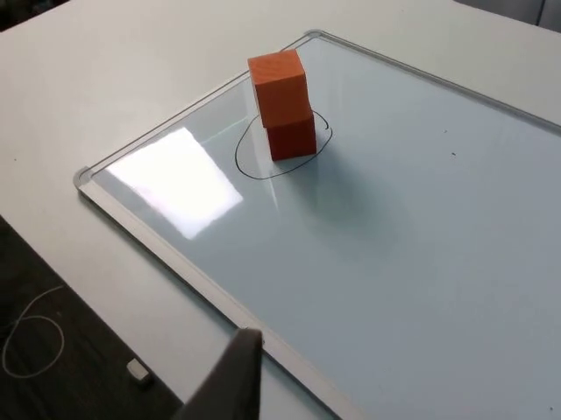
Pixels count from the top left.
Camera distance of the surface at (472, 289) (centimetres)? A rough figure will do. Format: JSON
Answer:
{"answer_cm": 44}
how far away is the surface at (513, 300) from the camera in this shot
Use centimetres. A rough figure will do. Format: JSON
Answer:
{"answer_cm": 43}
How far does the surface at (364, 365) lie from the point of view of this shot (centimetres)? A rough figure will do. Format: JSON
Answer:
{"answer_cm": 40}
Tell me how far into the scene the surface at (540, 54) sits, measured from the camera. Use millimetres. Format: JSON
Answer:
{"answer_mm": 681}
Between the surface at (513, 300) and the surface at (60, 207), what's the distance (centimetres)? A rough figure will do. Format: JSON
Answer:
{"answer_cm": 44}
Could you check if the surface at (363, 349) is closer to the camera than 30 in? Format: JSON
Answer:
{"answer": true}
